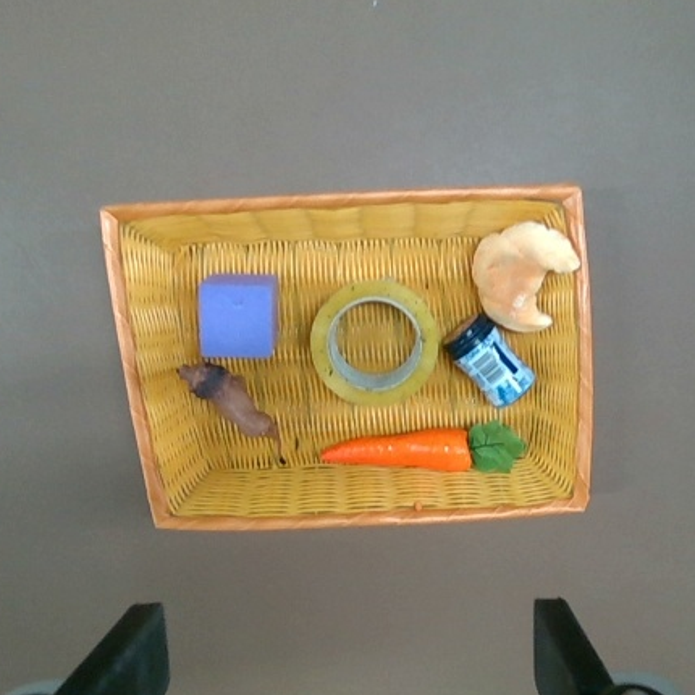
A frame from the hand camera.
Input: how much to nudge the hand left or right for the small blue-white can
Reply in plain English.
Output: Just about 8.9 centimetres right.
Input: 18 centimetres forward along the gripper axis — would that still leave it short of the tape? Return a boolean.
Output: true
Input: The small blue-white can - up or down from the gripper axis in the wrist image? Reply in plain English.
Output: Up, toward the small blue-white can.
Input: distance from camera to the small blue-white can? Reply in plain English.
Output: That's 55.6 centimetres.
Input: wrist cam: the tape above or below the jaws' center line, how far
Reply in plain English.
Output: Target offset 0.9 centimetres up.
